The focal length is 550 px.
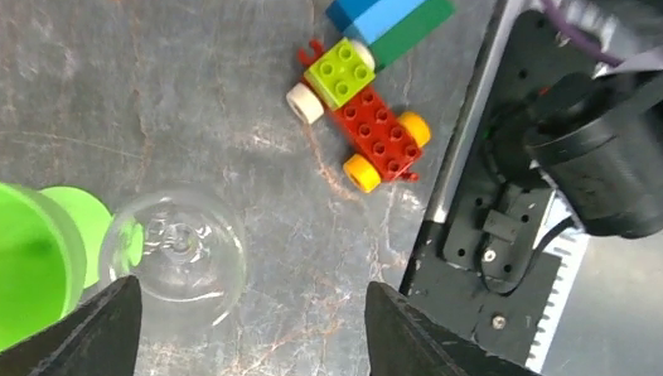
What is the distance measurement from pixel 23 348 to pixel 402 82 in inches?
14.29

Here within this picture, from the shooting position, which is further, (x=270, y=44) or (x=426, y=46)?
(x=426, y=46)

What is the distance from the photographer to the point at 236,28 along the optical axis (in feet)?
1.271

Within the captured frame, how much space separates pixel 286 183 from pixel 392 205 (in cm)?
8.2

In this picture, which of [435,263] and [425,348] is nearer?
[425,348]

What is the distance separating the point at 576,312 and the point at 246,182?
0.285 m

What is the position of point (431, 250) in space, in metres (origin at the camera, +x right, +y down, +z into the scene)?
(0.075, 0.048, 0.426)

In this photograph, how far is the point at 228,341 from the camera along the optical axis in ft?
1.276

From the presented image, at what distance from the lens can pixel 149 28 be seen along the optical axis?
0.373m

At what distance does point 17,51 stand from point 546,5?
0.380 metres

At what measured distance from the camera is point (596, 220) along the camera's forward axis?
320 mm

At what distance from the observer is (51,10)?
0.356 m

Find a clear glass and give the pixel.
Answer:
(175, 255)

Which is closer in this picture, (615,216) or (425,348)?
(425,348)

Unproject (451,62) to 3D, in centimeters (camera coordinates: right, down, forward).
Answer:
(8.8, -9.3, 42.8)

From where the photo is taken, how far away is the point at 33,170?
354 mm

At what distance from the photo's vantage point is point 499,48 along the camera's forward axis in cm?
43.4

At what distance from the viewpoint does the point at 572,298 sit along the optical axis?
45.6 centimetres
